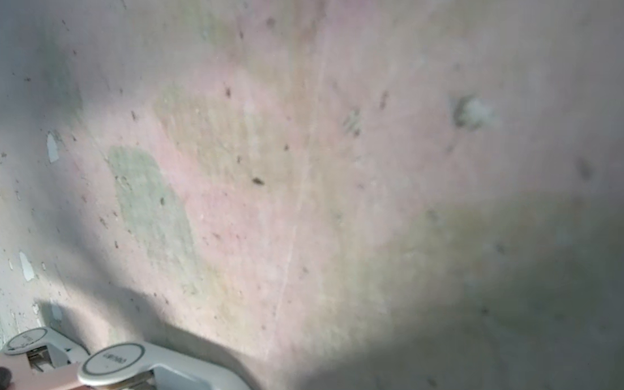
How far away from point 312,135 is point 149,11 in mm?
53

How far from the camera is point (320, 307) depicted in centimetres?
8.3

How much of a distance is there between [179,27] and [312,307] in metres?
0.067

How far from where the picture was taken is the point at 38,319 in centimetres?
20.6

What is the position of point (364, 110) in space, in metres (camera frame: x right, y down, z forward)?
(0.008, -0.013, 0.070)

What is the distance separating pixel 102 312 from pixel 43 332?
75mm

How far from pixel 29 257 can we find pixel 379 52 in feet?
0.694

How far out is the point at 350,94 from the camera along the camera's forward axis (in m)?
0.071

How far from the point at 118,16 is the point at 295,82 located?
0.195ft

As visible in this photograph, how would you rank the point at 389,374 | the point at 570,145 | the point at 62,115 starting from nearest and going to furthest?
the point at 570,145
the point at 389,374
the point at 62,115

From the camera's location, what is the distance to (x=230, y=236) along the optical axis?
0.094 meters

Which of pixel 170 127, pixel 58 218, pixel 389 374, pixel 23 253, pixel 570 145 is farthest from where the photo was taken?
pixel 23 253

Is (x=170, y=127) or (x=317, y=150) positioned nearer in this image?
(x=317, y=150)

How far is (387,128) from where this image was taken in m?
0.069

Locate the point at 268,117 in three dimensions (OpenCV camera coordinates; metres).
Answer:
(-0.009, -0.014, 0.081)

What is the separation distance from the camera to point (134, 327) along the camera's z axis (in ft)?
0.440

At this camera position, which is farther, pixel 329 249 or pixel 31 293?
pixel 31 293

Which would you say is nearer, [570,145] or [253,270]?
[570,145]

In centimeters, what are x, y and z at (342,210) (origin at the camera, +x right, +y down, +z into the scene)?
(0.5, 0.3, 7.6)

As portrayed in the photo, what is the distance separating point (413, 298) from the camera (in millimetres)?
72

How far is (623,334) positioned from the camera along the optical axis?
5.7cm

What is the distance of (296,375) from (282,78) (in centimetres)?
6.4

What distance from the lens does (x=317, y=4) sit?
0.234ft
